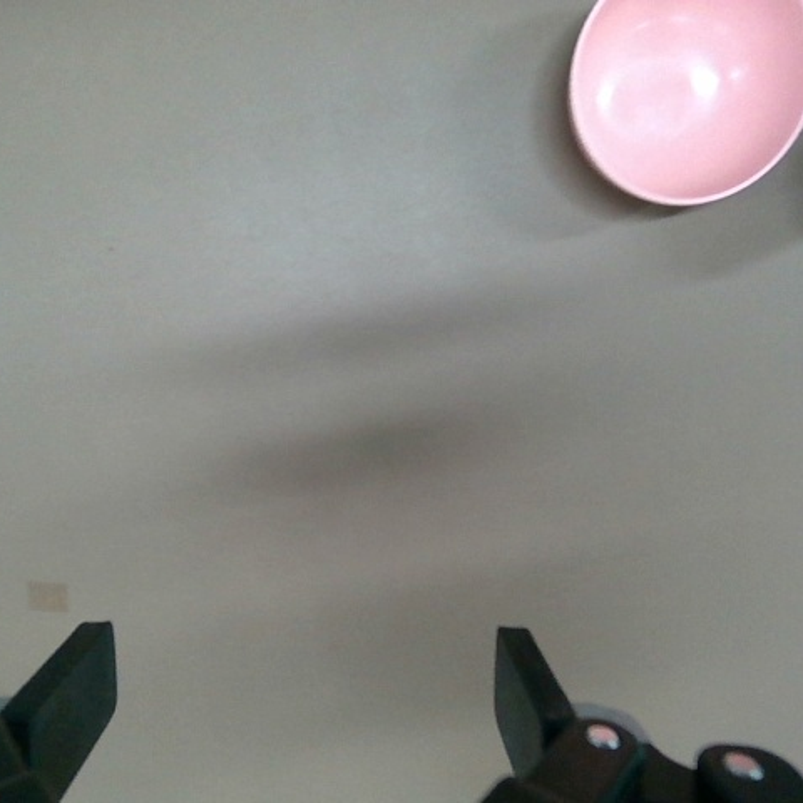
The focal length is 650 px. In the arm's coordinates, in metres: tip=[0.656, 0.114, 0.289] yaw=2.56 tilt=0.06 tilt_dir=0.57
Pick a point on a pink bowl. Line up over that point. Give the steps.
Pink bowl: at (695, 91)
Spot straight below the gripper: (344, 417)
Offset right in the image ~ 0.215 m
Offset up in the image ~ 0.204 m
Image right, in the arm's axes = (cos(yaw), sin(yaw)) = (cos(2.56), sin(2.56)) = (-0.836, 0.549)
Image up, in the arm's axes = (-sin(yaw), cos(yaw)) = (-0.549, -0.836)
Move = offset right * image right + offset up * image up = 0.215 * (-0.836, 0.549) + 0.204 * (-0.549, -0.836) = (-0.292, -0.053) m
New position = tip + move = (0.656, 0.114) + (-0.292, -0.053) = (0.364, 0.061) m
Length of the move = sqrt((-0.292)**2 + (-0.053)**2) = 0.297 m
Lined up before the move (within 0.02 m)? 0.297 >= 0.02, so no
